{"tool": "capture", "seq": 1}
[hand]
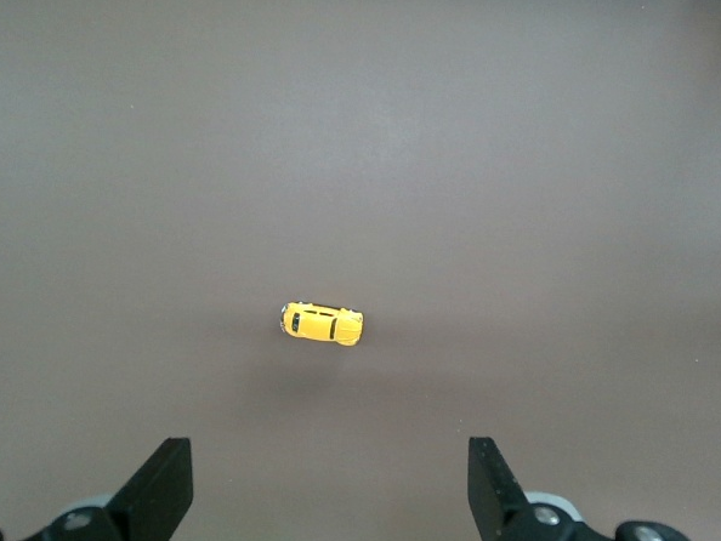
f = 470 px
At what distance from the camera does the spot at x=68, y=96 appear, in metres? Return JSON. {"value_m": 0.617}
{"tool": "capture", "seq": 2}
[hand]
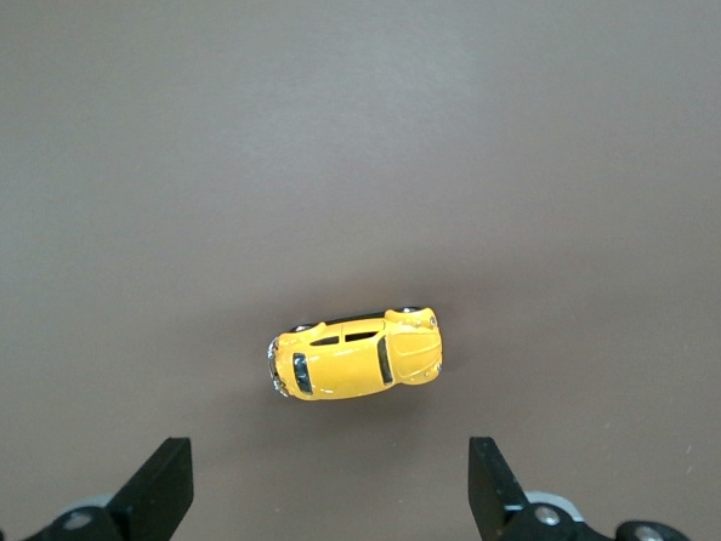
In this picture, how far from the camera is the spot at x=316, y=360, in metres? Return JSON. {"value_m": 0.276}
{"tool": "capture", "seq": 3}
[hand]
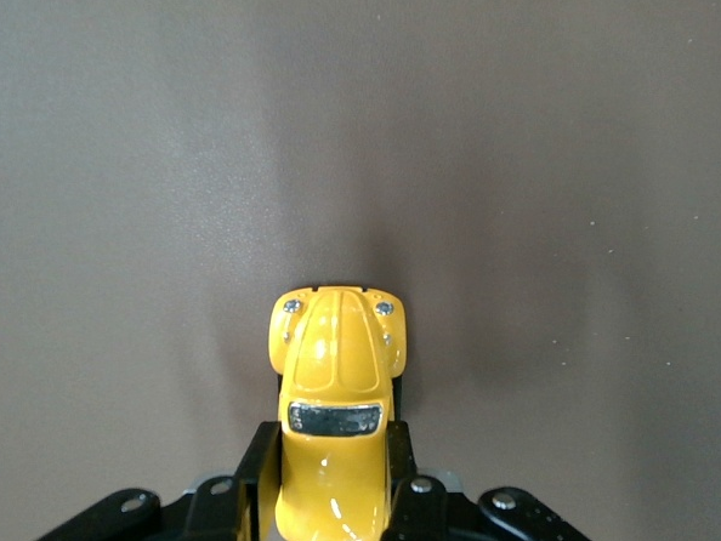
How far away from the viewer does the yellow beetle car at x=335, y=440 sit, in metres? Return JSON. {"value_m": 0.138}
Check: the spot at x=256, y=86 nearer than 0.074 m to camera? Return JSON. {"value": false}
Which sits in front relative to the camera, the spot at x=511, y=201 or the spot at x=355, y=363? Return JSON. {"value": "spot at x=355, y=363"}
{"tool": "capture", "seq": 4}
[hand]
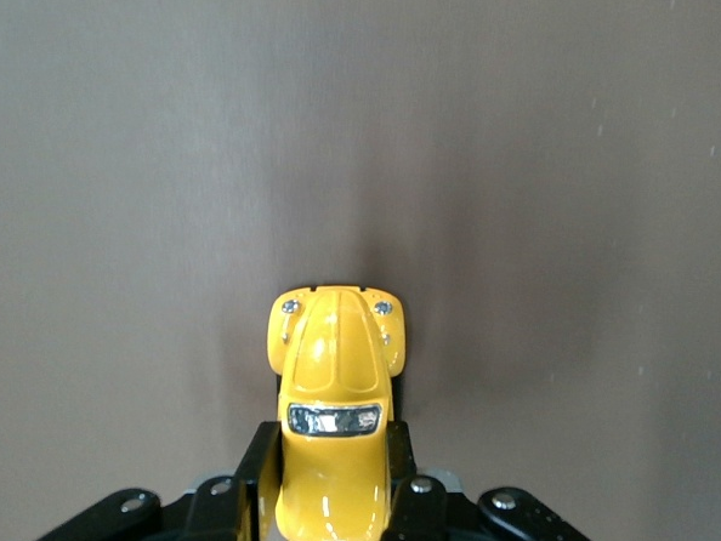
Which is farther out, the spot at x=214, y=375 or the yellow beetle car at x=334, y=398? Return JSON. {"value": "spot at x=214, y=375"}
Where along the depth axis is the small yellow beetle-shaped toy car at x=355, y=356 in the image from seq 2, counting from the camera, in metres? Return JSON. {"value_m": 0.275}
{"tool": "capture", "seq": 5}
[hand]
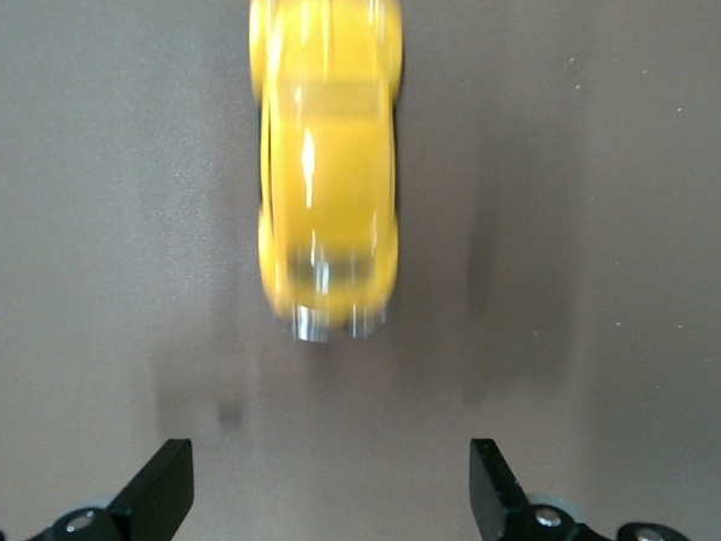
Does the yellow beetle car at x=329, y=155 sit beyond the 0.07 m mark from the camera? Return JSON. {"value": true}
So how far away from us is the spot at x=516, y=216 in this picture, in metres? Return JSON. {"value_m": 0.179}
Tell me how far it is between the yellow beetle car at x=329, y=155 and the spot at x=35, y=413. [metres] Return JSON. {"value_m": 0.145}
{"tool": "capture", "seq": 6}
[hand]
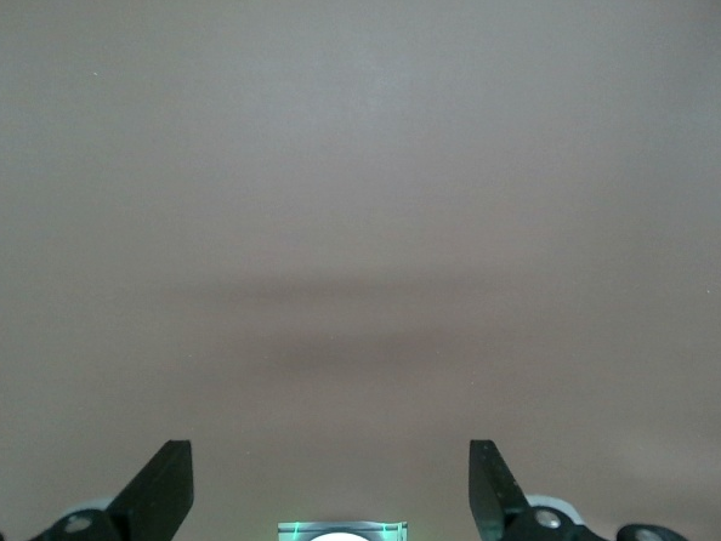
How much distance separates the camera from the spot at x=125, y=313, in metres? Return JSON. {"value_m": 0.631}
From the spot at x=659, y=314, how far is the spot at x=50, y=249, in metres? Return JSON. {"value_m": 0.825}
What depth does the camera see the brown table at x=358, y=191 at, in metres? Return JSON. {"value_m": 0.601}
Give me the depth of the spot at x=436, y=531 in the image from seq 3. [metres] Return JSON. {"value_m": 0.093}
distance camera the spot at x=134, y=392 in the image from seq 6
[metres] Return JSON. {"value_m": 0.655}
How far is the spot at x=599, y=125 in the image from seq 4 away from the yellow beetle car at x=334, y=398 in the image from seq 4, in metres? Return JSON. {"value_m": 0.131}
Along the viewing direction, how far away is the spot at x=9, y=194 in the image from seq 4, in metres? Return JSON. {"value_m": 0.163}
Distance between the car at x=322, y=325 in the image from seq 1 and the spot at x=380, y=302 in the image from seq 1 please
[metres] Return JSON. {"value_m": 0.088}
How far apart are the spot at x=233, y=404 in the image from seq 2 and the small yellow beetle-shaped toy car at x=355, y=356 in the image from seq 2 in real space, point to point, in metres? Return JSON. {"value_m": 0.101}
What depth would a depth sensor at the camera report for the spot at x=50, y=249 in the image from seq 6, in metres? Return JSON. {"value_m": 0.610}
